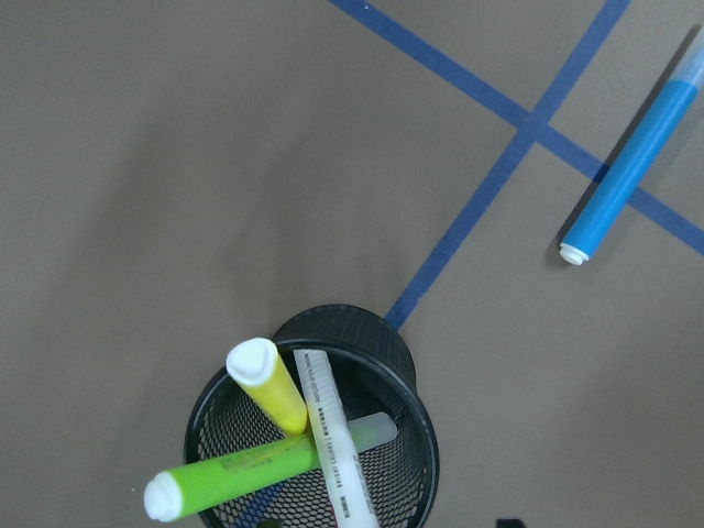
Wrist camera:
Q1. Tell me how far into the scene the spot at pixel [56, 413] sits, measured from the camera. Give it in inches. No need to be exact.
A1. 11 inches.

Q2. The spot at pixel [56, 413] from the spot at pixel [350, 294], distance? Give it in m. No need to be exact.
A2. 0.18 metres.

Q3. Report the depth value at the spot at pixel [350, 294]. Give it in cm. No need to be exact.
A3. 27 centimetres.

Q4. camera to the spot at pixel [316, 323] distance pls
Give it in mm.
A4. 231 millimetres.

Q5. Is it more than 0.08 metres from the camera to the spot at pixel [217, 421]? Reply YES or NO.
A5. YES.

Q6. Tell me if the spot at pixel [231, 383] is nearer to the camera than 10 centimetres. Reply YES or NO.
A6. NO.

